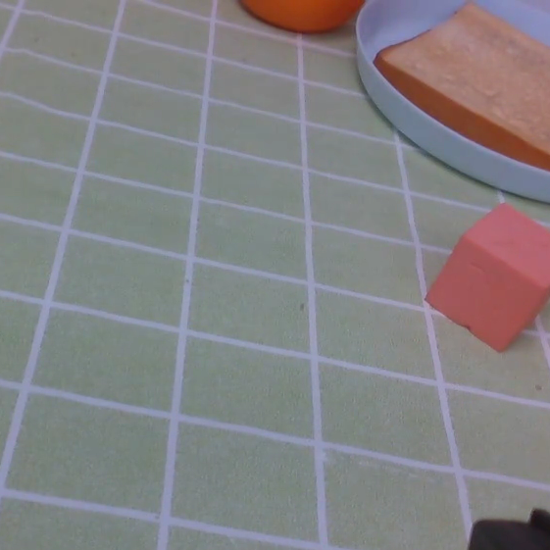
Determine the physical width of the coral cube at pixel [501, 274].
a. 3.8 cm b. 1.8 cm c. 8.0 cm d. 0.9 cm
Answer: a.
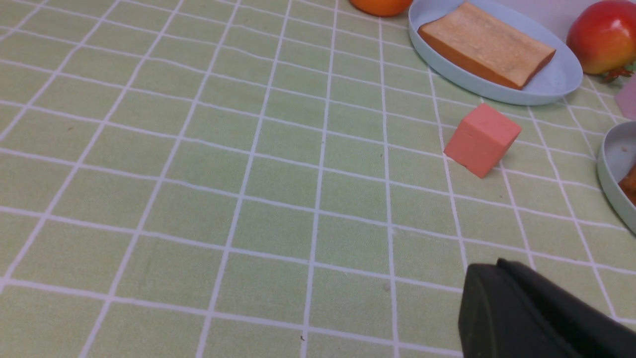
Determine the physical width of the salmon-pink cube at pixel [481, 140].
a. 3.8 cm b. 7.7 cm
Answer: a.
